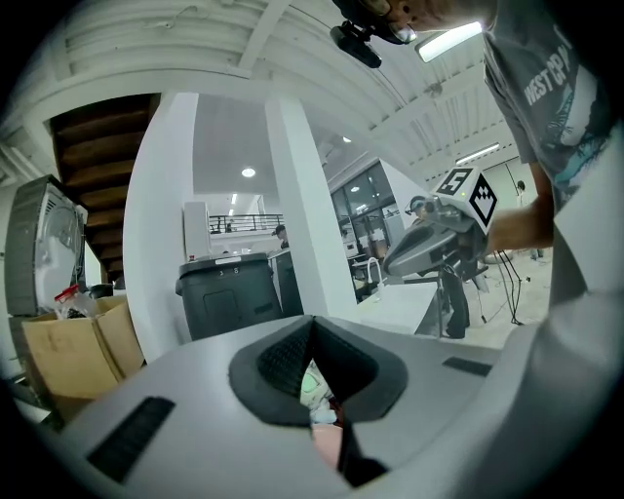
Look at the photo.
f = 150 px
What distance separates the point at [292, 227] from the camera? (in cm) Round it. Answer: Approx. 83 centimeters.
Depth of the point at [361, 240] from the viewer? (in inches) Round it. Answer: Approx. 235 inches.
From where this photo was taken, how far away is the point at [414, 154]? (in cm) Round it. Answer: Approx. 260 centimeters.
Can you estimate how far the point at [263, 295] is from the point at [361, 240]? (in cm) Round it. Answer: Approx. 570 centimeters.
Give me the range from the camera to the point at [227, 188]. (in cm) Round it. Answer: Approx. 378 centimeters.
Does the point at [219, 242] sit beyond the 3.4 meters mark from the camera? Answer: Yep.
